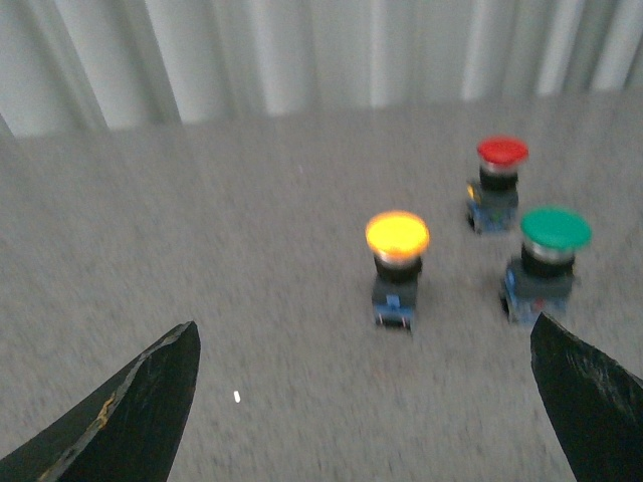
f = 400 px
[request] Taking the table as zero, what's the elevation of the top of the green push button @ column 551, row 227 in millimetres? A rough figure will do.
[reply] 73 mm.
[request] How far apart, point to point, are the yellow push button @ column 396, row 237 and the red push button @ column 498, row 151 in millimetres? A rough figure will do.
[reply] 136 mm.
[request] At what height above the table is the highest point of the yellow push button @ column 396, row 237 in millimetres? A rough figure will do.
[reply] 74 mm.
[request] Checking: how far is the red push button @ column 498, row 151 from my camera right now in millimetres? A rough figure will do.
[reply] 312 mm.
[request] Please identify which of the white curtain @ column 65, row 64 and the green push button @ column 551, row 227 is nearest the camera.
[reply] The green push button.
